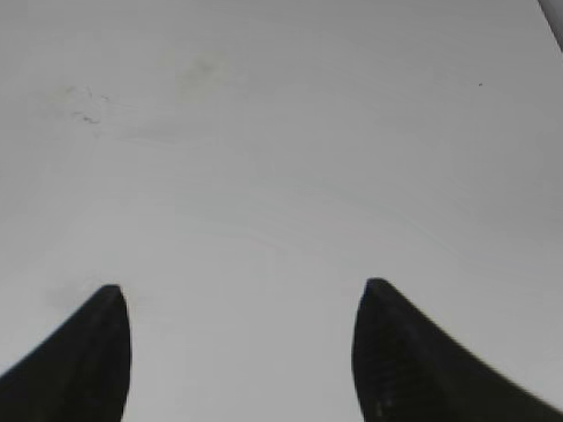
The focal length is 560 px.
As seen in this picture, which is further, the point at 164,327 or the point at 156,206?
the point at 156,206

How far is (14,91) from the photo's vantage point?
45.0cm

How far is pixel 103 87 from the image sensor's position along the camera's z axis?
45.9 centimetres

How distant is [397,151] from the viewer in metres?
0.435

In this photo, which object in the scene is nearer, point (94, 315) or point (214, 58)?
point (94, 315)

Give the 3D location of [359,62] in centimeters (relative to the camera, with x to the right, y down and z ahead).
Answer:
(6.8, -13.0, 49.9)

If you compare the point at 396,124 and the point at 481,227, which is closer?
the point at 481,227

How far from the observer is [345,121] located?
452 millimetres

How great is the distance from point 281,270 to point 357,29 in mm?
273

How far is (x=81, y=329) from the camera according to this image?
0.310ft

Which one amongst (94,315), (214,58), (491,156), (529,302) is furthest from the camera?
(214,58)

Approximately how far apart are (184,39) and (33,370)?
46.1 centimetres

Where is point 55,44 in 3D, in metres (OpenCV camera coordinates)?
(-0.198, -0.147, 0.490)

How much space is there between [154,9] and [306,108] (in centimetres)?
19.1

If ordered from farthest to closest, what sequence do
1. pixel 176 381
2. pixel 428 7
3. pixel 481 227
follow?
pixel 428 7 > pixel 481 227 > pixel 176 381

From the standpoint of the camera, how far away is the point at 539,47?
0.523m

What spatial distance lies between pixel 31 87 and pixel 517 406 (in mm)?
462

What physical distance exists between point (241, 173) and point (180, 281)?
0.099 meters

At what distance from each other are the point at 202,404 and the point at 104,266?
11.0cm

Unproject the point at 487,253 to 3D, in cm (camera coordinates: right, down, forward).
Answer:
(13.6, 2.8, 38.3)

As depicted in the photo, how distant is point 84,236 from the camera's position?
37.0 centimetres

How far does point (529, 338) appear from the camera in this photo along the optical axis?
13.71 inches

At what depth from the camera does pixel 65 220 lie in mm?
377
